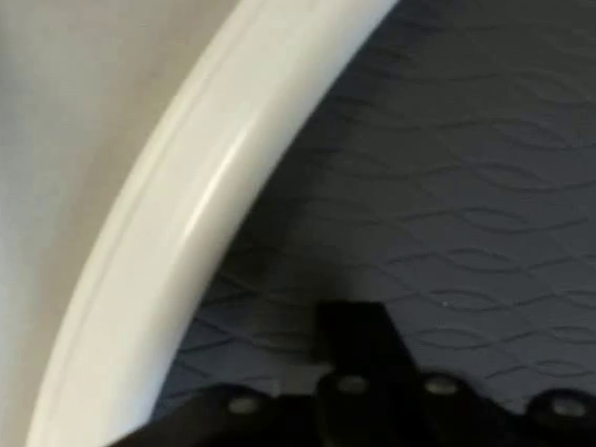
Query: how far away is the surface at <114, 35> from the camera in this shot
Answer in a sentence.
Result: It's about 151 millimeters away.
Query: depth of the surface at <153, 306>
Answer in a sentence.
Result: Its depth is about 131 millimeters.
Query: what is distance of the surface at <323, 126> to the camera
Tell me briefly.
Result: About 159 millimeters.
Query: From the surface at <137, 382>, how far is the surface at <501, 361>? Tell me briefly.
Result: ~98 millimeters
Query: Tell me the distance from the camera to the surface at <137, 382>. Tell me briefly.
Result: About 133 millimeters.
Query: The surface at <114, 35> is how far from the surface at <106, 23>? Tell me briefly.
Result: Close to 3 millimeters.
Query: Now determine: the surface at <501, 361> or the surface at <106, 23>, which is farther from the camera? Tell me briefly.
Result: The surface at <501, 361>, I'd say.
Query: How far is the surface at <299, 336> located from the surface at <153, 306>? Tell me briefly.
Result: Around 47 millimeters.
